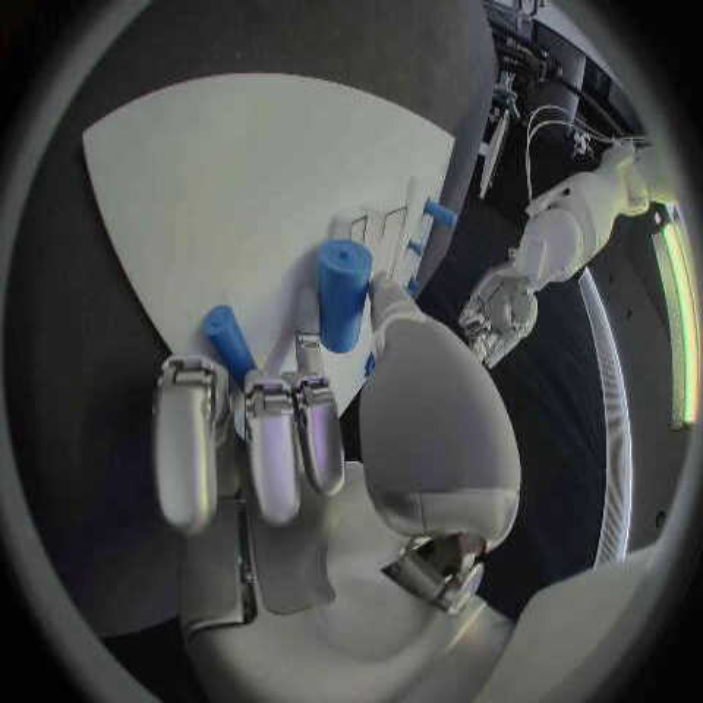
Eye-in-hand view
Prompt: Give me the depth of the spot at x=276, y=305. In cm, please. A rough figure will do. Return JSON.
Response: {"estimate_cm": 11}

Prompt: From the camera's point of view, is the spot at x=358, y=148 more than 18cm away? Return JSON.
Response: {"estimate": false}

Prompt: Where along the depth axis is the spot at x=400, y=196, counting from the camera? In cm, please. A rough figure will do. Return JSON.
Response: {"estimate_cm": 17}

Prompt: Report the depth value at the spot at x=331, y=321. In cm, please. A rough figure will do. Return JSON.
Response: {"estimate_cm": 12}

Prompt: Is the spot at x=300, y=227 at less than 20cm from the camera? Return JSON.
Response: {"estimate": true}

